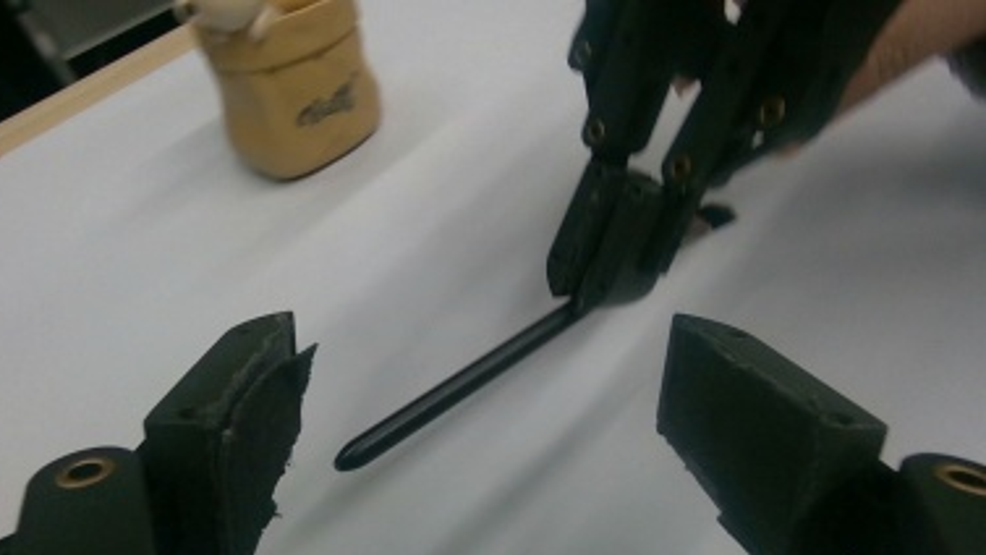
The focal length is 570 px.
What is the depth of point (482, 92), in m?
0.329
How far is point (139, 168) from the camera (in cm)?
32.4
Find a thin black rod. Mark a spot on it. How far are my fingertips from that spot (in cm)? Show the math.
Where the fingertips would meet: at (480, 352), depth ≈ 11.4 cm
Thin black rod: at (375, 441), depth ≈ 15.4 cm
Ahead = object depth − fingertip depth = 15.4 − 11.4 = 4.0 cm
Right of the fingertips ≈ -2.5 cm
Down from the fingertips ≈ 2.7 cm
Total distance = √(ahead² + right² + down²) = √(4.0² + (-2.5)² + 2.7²) = 5.4 cm
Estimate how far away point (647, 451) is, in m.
0.189
